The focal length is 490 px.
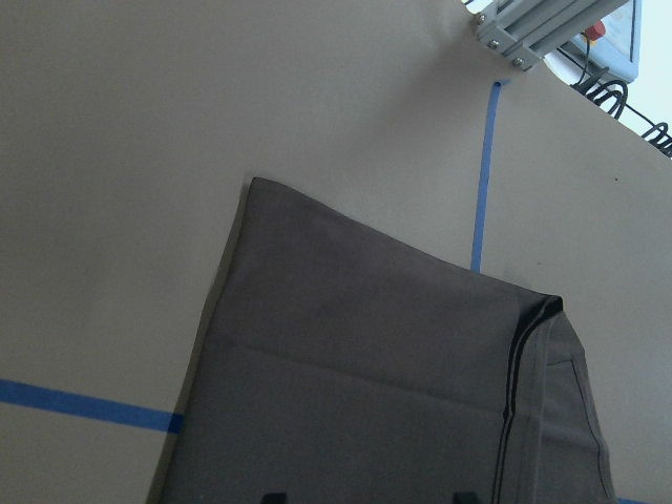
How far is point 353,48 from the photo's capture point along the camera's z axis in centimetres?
38.3

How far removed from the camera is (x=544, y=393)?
0.407m

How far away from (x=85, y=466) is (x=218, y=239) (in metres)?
0.137

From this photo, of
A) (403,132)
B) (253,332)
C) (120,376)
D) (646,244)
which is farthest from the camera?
(646,244)

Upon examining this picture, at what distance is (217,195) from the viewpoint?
0.992 feet

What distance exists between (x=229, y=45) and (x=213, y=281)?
16.2 cm

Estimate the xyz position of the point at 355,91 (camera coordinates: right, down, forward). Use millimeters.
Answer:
(15, -125, 375)

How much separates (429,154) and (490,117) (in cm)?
9.3

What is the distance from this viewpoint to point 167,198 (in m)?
0.286

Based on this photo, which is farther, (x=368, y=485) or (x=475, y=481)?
(x=475, y=481)

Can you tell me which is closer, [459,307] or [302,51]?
[302,51]

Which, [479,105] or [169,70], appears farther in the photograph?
[479,105]

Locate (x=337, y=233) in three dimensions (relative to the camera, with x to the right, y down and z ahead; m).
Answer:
(0.001, -0.015, 0.340)

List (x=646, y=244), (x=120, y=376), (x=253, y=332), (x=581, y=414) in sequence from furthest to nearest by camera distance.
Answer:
(x=646, y=244)
(x=581, y=414)
(x=253, y=332)
(x=120, y=376)

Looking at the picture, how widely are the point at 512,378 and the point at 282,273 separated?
8.36 inches

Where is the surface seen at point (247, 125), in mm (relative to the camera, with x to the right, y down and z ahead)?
(-59, -85, 323)

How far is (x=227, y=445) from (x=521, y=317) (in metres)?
0.264

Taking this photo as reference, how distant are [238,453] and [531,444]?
0.795 ft

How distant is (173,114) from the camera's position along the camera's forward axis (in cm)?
29.9

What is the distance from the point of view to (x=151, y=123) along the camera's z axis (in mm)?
291

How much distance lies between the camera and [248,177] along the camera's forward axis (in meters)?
0.315

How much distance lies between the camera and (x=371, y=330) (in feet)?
1.105

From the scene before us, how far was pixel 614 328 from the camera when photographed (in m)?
0.477
